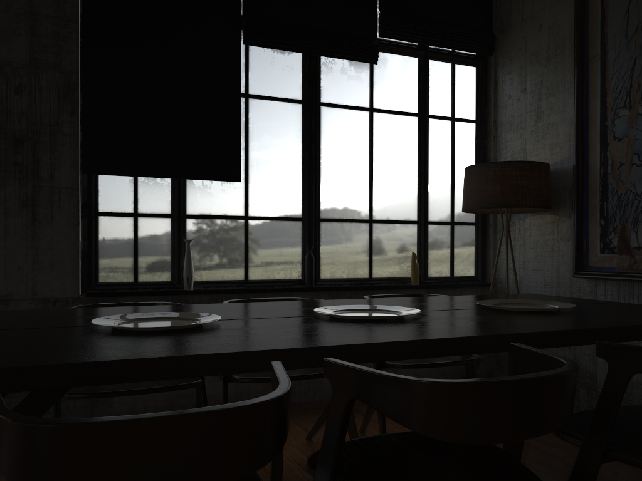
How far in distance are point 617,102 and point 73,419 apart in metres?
4.45

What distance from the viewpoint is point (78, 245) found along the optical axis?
4.13 m

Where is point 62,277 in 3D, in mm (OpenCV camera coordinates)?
(-1905, 143, 4092)

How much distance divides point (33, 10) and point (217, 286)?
2433 millimetres

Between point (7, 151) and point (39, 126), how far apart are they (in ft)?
0.93

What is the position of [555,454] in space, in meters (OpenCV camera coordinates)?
(1.52, 1.27, 3.61)

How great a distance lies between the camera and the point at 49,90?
404 centimetres

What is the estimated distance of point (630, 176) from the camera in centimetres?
414

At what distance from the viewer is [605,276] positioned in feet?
14.0

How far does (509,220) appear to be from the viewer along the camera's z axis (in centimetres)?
487

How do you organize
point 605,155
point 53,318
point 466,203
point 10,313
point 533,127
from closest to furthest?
point 53,318 → point 10,313 → point 605,155 → point 466,203 → point 533,127

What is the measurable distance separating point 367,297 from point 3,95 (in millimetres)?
2949

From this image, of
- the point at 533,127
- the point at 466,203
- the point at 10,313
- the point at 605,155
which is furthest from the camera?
the point at 533,127

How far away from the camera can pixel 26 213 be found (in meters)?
4.00

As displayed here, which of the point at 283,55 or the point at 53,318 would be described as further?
the point at 283,55

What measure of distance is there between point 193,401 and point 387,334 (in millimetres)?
2826

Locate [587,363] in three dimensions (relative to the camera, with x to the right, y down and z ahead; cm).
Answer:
(219, 87, 457)

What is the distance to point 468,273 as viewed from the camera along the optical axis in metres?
5.61

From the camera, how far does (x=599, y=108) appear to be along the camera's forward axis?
14.4 ft

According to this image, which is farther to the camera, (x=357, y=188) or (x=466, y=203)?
(x=357, y=188)

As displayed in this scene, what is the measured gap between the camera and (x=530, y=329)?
2.23 metres

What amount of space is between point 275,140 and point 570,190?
2.56 meters

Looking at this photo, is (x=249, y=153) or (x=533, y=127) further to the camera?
(x=533, y=127)
